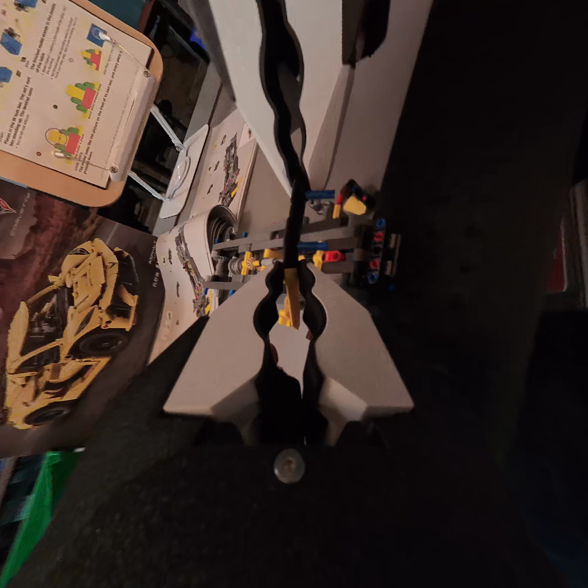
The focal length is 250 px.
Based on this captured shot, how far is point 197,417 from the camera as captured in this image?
62 mm

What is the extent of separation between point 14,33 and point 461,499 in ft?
2.472

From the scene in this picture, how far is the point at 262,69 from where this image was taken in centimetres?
12.1

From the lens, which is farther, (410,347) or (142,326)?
(142,326)

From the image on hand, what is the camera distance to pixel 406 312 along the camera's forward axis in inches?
6.02

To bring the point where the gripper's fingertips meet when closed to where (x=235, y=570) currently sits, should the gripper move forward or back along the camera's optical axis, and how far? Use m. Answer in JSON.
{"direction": "back", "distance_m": 0.115}

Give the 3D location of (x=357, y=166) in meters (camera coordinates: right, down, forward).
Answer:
(0.061, -0.121, 0.235)

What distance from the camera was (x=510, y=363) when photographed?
11.8 centimetres

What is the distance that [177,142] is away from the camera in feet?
2.019

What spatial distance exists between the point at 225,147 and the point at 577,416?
55.5 cm

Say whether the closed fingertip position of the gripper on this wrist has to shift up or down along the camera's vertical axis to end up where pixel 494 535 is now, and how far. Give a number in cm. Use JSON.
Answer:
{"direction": "down", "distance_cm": 5.5}

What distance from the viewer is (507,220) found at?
0.428 feet

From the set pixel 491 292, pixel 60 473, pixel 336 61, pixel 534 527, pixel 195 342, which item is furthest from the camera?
pixel 60 473

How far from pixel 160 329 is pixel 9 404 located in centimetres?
20.8

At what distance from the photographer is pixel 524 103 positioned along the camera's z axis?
0.452 feet

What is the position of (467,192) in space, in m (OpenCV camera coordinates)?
(0.103, -0.060, 0.146)

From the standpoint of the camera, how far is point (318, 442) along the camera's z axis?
0.172m

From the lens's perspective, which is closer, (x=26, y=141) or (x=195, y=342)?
(x=195, y=342)

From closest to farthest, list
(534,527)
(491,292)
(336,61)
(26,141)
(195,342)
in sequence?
(195,342)
(336,61)
(491,292)
(534,527)
(26,141)

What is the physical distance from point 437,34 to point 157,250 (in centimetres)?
45.5

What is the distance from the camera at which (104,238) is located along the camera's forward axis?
436mm

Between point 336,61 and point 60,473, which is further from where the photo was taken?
point 60,473

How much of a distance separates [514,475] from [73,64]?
0.779m

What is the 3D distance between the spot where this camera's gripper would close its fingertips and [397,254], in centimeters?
7.2

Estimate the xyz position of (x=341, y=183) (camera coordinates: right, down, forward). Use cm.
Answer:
(4.7, -10.9, 24.4)

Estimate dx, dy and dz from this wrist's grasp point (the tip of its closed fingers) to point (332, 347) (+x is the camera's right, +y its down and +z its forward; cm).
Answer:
(1.3, 3.2, -7.0)

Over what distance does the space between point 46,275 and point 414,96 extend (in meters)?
0.525
